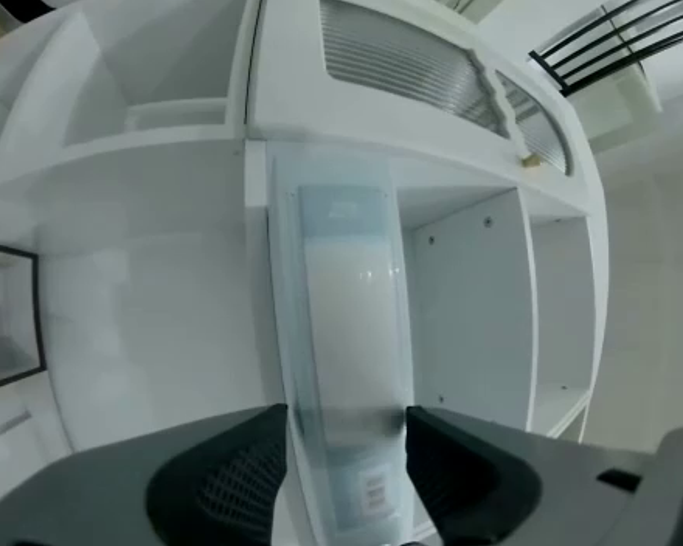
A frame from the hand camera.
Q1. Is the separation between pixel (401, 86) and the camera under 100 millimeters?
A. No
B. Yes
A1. A

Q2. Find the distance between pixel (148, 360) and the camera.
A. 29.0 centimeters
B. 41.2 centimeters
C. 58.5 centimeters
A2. A

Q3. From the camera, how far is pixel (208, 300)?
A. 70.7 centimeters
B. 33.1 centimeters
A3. B

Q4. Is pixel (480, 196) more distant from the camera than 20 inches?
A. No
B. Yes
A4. A

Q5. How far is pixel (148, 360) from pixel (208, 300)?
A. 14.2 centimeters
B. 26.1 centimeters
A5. A

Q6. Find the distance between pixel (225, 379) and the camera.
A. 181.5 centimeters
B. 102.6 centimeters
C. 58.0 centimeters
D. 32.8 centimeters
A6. D

